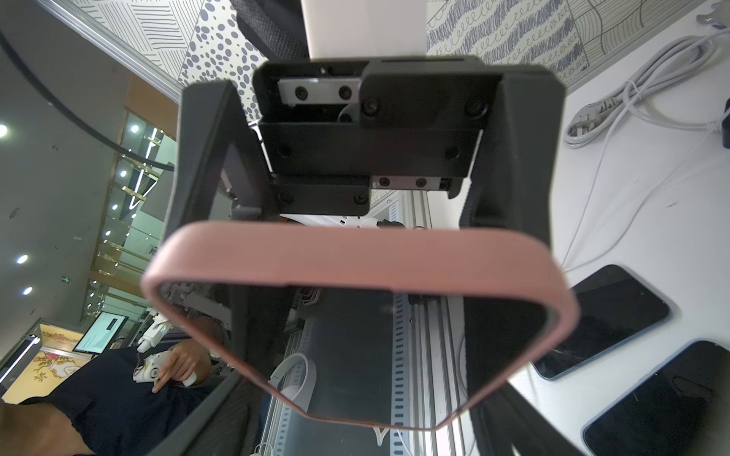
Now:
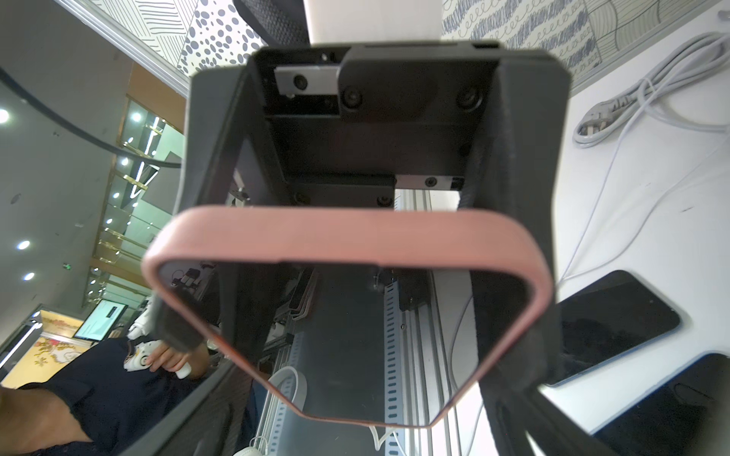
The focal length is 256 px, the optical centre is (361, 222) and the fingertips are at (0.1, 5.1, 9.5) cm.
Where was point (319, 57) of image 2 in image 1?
[318, 70]
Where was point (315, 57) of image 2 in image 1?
[315, 71]
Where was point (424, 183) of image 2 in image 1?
[415, 184]
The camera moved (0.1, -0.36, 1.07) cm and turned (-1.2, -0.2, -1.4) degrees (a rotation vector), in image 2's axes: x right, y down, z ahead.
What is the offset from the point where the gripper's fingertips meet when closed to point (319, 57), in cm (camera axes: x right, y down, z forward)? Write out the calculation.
Same point in image 1: (318, 70)
Lens distortion: small
Corrected for the turn = (318, 70) rotated by (1.2, 0.2, 1.4) degrees = (322, 62)
Shift in y = 62 − 57 = 5 px, too small to triangulate
Estimated depth ≈ 9.5 cm
Right of the camera ≈ -1.6 cm
Down from the camera ≈ -5.7 cm
Offset = (right, down, depth) − fingertips = (-1.6, -5.7, 9.5) − (0.1, 5.1, 9.5) = (-1.7, -10.8, 0.0) cm
If I closed now, would that point be between the fingertips? no
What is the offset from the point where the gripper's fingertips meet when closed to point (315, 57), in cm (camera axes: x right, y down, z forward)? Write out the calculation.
Same point in image 1: (315, 71)
Lens distortion: small
Corrected for the turn = (315, 71) rotated by (1.2, 0.2, 1.4) degrees = (319, 63)
Shift in y = 63 − 57 = 6 px, too small to triangulate
Estimated depth ≈ 9.5 cm
Right of the camera ≈ -1.7 cm
Down from the camera ≈ -5.7 cm
Offset = (right, down, depth) − fingertips = (-1.7, -5.7, 9.5) − (0.1, 5.1, 9.5) = (-1.8, -10.8, 0.0) cm
If I closed now, would that point be between the fingertips? no
